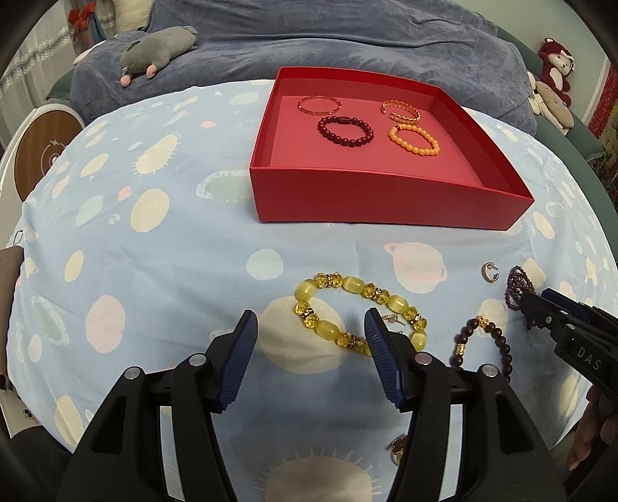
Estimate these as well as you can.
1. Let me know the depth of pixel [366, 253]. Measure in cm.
16.1 cm
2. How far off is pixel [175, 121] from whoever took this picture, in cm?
25.7 cm
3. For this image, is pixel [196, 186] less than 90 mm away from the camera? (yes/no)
no
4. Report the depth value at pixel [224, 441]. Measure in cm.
9.5 cm
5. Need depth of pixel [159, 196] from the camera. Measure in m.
0.183 m
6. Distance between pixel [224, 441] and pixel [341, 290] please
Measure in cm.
11.8 cm
